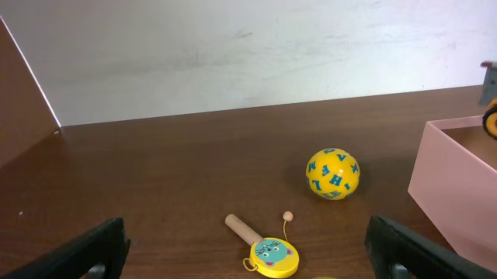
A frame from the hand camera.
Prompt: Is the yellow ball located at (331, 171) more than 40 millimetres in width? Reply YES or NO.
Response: YES

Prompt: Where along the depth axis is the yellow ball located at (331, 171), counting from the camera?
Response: Estimated at 31.4 centimetres.

